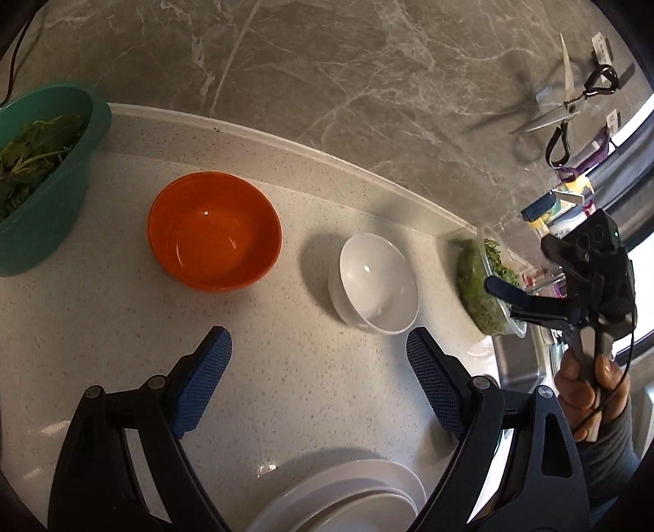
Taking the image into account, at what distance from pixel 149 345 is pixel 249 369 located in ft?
0.333

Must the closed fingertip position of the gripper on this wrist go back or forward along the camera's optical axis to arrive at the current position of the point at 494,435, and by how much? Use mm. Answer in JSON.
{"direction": "back", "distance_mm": 85}

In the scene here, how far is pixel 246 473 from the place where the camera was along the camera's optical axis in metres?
0.166

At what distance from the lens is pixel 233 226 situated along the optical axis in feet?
0.896

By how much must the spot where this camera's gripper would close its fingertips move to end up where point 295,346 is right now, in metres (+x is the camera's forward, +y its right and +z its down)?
(0.133, -0.033, 0.056)

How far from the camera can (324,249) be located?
35.3 centimetres

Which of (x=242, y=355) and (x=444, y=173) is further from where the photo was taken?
(x=444, y=173)

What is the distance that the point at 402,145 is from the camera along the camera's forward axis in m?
0.329

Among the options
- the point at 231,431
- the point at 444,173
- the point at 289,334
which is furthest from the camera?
the point at 444,173

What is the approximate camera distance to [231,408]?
196 mm

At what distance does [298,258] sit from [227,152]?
17.0 centimetres

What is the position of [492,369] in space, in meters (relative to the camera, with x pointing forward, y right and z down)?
(0.459, 0.394, 0.249)

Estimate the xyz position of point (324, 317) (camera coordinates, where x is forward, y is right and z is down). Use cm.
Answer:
(30.1, -0.1, 6.6)

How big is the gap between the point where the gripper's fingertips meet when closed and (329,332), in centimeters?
17.1

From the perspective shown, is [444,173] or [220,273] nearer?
[220,273]

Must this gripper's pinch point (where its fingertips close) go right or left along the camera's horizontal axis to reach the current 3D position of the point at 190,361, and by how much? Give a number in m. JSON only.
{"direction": "left", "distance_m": 0.050}

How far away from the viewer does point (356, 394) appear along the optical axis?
0.271 metres

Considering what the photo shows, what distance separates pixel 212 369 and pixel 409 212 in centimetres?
44.5

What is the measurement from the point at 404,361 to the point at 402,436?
0.372ft

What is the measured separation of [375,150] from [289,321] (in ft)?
0.855

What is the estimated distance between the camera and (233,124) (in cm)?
26.2

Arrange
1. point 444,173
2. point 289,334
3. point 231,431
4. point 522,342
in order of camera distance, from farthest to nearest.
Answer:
point 522,342
point 444,173
point 289,334
point 231,431

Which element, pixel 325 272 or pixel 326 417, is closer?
pixel 326 417

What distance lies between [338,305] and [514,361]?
1.189m

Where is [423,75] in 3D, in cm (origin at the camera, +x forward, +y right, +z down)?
(22.4, 11.9, -22.8)

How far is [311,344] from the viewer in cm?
27.4

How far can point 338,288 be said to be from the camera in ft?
0.945
